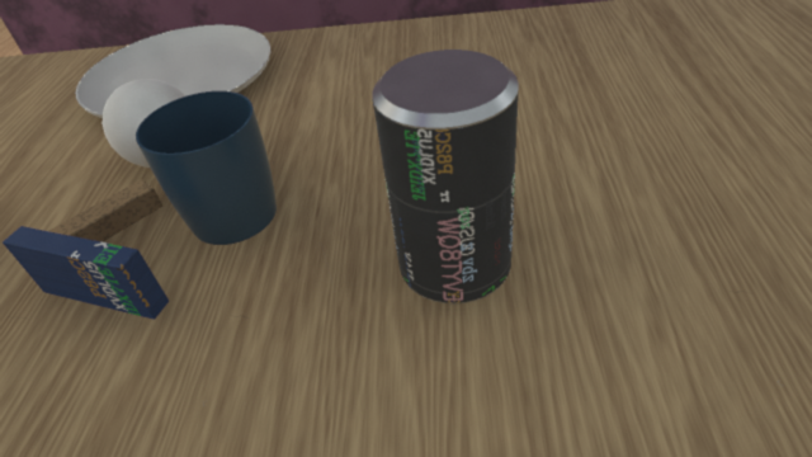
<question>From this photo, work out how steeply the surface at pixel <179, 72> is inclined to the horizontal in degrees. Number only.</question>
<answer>0</answer>
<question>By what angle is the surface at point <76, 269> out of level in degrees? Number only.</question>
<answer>90</answer>
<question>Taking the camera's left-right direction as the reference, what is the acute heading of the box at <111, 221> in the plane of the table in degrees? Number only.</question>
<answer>47</answer>
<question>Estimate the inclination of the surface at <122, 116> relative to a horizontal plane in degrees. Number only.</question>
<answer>48</answer>
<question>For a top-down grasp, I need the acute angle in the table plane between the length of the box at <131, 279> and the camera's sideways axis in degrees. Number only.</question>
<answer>19</answer>
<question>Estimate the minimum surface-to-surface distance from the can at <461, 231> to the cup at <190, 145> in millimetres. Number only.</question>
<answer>93</answer>
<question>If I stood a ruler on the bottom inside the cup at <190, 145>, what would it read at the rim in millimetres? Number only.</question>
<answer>74</answer>
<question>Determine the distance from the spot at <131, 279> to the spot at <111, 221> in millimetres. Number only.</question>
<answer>98</answer>
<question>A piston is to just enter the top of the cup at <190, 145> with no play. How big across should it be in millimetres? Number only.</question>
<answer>67</answer>
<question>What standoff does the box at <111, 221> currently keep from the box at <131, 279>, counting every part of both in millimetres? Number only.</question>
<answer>12</answer>
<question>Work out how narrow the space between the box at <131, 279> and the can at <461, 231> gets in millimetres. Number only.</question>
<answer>139</answer>
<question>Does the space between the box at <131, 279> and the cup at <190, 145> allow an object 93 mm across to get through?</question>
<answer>nope</answer>
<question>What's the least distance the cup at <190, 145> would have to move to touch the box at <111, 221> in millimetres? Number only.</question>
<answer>27</answer>
